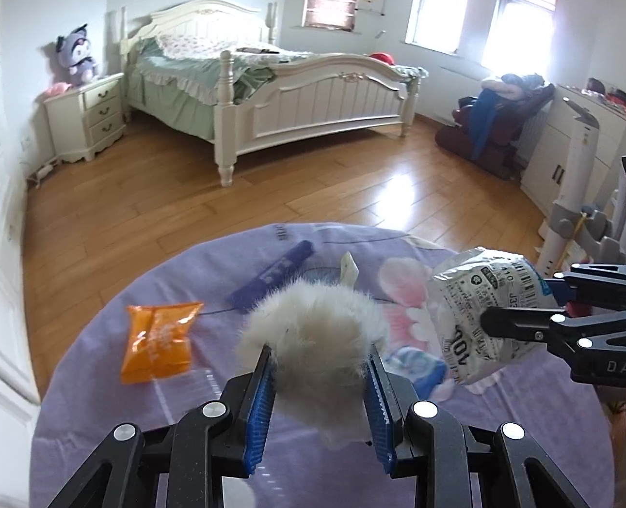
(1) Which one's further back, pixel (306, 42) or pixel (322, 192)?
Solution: It would be pixel (306, 42).
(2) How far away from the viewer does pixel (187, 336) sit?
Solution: Its depth is about 0.21 metres.
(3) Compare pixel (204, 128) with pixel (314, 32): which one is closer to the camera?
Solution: pixel (204, 128)
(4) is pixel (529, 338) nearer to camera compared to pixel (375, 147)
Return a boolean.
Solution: true
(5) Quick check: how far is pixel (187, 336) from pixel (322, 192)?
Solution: Around 1.34 metres.
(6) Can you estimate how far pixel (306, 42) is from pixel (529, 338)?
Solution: Just about 4.05 metres.
